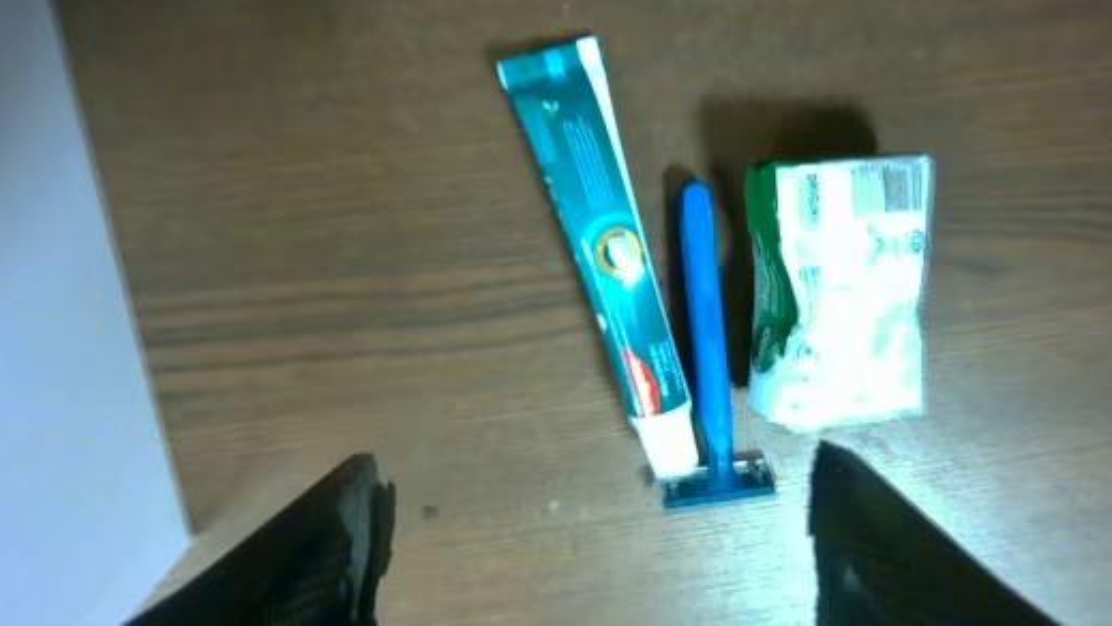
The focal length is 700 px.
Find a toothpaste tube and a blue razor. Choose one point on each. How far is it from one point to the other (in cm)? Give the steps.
Toothpaste tube: pixel (556, 82), depth ≈ 22.4 cm
Blue razor: pixel (727, 479), depth ≈ 23.8 cm
Difference across the image ≈ 14.5 cm
Depth difference = 23.8 - 22.4 = 1.4 cm
Distance = √(difference across the image² + depth difference²) = √(14.5² + 1.4²) = 14.6 cm
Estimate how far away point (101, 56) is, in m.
0.223
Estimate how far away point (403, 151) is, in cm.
23.3
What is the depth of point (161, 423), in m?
0.237
